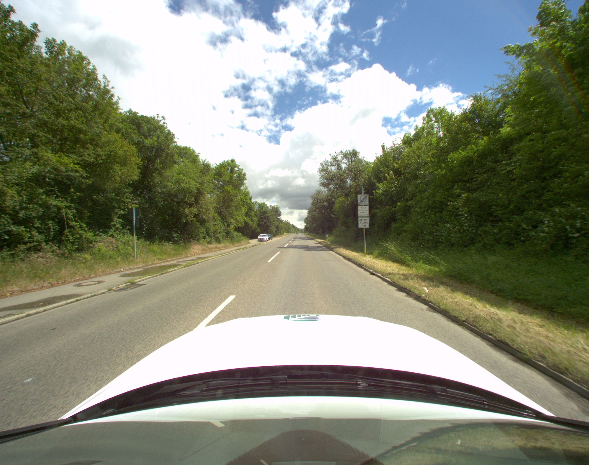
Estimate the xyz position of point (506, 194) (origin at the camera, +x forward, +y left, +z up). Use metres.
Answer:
(7.63, -7.19, 1.26)

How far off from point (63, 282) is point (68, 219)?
13.5 feet

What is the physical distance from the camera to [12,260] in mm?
7597

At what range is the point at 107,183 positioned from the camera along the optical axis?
1066cm

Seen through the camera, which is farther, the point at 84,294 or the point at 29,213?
the point at 29,213

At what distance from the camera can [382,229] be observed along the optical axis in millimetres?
18302

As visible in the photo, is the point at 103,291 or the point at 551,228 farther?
the point at 103,291

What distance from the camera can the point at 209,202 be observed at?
20.4 metres

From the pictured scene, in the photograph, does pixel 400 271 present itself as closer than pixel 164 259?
Yes

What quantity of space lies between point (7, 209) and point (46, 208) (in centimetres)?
146

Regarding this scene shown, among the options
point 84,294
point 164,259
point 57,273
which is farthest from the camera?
point 164,259

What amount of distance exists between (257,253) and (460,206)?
42.3ft

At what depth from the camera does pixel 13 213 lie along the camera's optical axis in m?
8.56

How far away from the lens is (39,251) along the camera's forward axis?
8983 mm

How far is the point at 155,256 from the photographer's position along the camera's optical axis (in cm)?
1359

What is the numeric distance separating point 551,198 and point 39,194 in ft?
57.1

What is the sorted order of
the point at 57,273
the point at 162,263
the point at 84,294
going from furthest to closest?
the point at 162,263 > the point at 57,273 > the point at 84,294

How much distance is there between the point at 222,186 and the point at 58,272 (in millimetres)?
21128

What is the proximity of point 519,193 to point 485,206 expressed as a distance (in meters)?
1.36

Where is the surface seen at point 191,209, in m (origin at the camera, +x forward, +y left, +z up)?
(18.21, 8.86, 1.77)

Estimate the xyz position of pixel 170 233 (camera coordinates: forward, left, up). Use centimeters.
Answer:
(1774, 1029, -23)

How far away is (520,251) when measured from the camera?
6.85m

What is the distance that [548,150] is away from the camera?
19.7 ft
